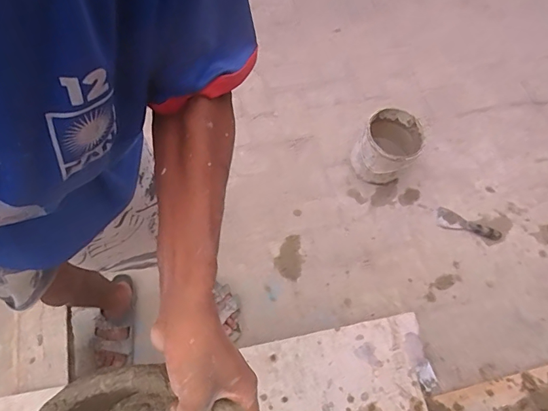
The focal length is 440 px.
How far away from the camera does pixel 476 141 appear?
1509 mm

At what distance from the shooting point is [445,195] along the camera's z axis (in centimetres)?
136.6

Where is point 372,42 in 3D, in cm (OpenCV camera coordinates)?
(35.9, -59.7, 162.0)

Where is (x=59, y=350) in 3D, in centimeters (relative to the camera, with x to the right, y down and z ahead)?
(-46.8, 31.7, 93.0)

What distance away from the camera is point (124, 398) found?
434mm

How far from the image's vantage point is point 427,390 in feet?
3.68

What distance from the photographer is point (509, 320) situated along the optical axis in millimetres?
1248

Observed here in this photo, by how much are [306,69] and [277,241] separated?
62.8 centimetres

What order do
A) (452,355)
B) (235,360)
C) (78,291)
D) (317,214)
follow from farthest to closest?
1. (317,214)
2. (452,355)
3. (78,291)
4. (235,360)

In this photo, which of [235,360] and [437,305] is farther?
[437,305]

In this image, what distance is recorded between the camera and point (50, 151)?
0.30m

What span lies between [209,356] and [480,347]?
3.563 ft

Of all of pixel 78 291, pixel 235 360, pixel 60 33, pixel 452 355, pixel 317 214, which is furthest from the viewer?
pixel 317 214

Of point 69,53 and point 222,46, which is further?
point 222,46

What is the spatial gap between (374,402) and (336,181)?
65.7cm

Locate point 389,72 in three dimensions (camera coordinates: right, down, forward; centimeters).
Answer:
(40.5, -46.6, 156.1)

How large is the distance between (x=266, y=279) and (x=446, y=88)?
100.1cm

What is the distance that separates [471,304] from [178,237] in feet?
3.68

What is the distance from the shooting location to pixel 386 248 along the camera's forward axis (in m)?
1.31

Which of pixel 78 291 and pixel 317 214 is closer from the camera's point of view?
pixel 78 291

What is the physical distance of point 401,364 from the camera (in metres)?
1.05

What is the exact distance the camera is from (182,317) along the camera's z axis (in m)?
0.34

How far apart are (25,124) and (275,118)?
46.83 inches
